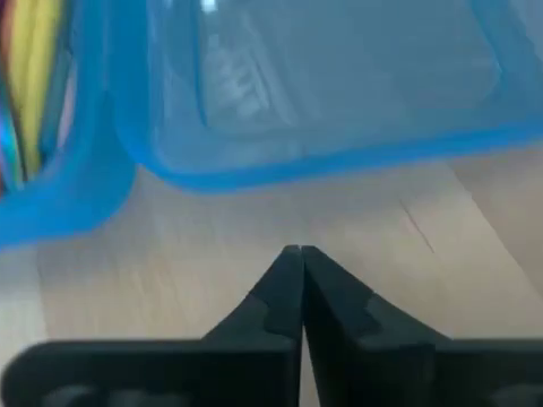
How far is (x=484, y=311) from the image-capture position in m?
0.102

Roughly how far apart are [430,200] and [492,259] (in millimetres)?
24

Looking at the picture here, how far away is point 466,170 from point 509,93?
0.030m

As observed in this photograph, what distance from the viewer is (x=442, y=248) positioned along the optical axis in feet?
0.362

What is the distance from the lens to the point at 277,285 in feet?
0.248

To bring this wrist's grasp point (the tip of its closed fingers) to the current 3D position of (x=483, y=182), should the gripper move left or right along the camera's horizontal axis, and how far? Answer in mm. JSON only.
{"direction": "right", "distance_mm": 55}

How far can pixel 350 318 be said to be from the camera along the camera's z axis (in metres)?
0.064

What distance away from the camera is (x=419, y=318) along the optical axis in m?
0.105

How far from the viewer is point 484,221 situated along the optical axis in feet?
0.359

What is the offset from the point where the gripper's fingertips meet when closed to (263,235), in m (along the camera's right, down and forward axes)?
(-0.013, -0.008, 0.015)

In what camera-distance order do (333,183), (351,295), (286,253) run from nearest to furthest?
(351,295)
(286,253)
(333,183)

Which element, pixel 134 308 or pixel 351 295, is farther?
pixel 134 308

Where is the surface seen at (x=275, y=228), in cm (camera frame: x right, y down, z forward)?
(0.1, 0.9, 12.4)

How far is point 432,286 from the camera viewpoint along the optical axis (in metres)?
0.108

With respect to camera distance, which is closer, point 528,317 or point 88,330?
point 528,317

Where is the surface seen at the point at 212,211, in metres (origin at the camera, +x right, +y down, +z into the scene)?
(-0.021, 0.003, 0.131)

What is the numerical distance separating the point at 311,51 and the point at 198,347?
12.6 cm

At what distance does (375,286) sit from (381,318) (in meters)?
0.050

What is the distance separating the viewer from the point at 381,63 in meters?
0.130

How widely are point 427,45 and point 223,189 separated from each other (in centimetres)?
8.8

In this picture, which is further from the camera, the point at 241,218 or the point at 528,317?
the point at 241,218

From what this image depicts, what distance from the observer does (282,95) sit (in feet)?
0.441

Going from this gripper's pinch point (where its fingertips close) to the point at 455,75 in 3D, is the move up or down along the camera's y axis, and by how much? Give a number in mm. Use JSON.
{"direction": "up", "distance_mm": 62}

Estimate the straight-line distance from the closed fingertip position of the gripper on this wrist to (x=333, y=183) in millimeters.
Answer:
31

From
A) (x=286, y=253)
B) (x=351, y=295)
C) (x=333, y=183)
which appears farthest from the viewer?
(x=333, y=183)

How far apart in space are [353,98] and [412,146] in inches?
1.04

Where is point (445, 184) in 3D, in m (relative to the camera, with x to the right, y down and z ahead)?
(0.055, -0.006, 0.115)
